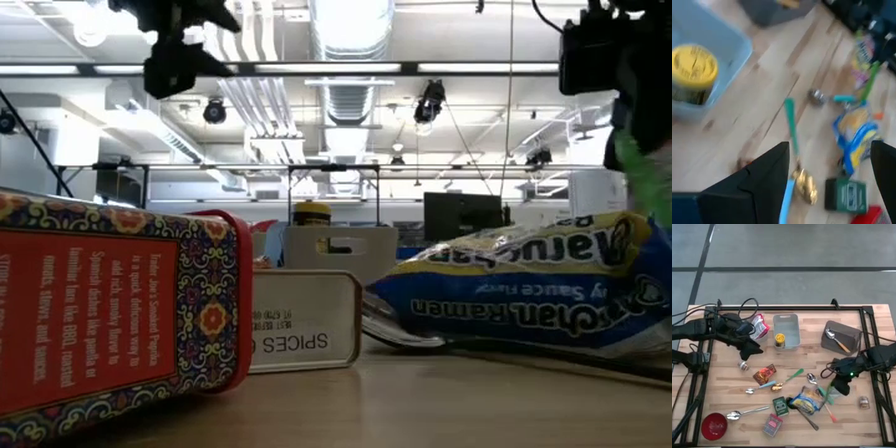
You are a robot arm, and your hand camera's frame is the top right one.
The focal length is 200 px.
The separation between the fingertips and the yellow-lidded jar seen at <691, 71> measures 183 mm.
